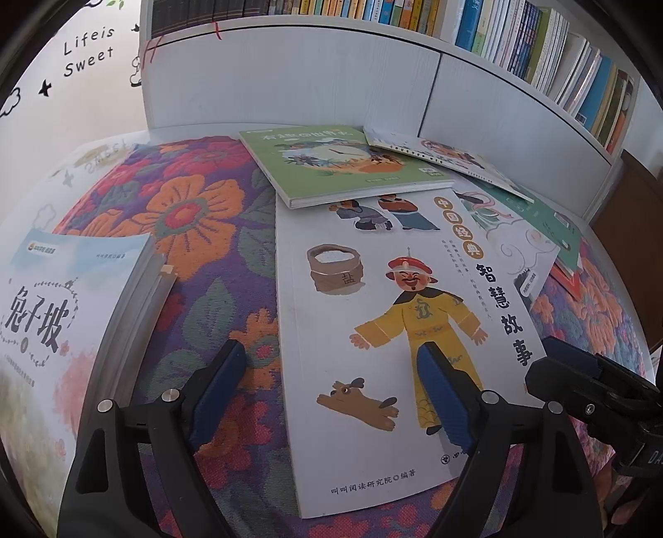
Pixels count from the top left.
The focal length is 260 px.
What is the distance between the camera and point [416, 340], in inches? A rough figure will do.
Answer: Roughly 5 in.
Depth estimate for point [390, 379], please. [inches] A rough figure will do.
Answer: Roughly 4 in.
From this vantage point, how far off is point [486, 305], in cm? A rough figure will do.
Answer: Roughly 14 cm.
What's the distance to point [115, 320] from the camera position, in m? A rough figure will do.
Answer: Roughly 0.08 m.
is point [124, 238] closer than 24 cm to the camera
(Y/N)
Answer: Y.
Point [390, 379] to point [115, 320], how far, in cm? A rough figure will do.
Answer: Roughly 13 cm.
